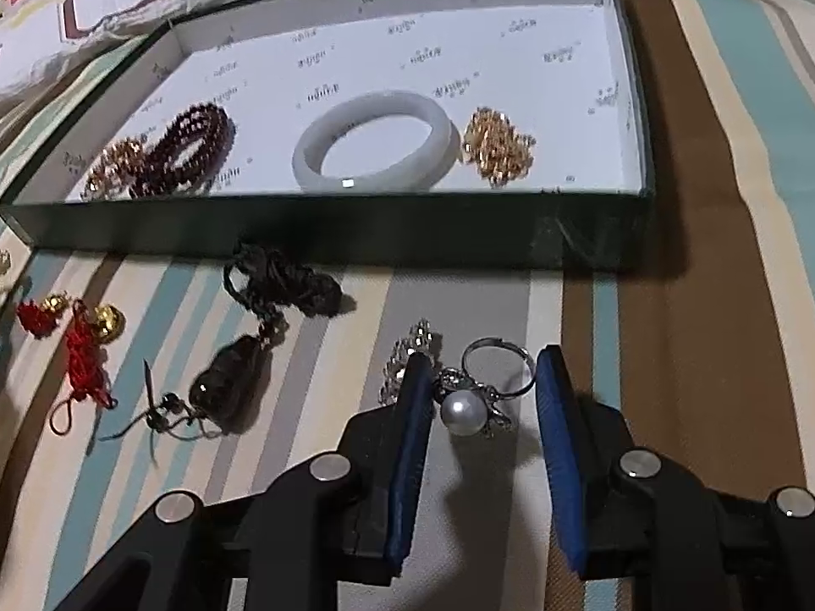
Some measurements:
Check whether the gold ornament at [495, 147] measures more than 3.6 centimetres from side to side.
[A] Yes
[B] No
B
